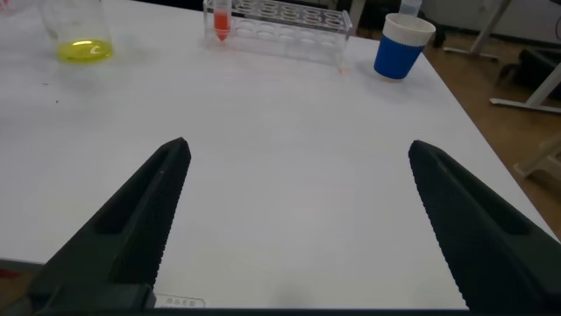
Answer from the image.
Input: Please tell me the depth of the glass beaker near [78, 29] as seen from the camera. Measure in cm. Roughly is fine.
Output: 38
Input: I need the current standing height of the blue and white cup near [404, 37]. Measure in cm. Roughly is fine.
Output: 9
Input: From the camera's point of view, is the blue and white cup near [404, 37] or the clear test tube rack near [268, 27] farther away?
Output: clear test tube rack
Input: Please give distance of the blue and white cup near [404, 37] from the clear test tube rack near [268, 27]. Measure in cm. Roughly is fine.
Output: 23
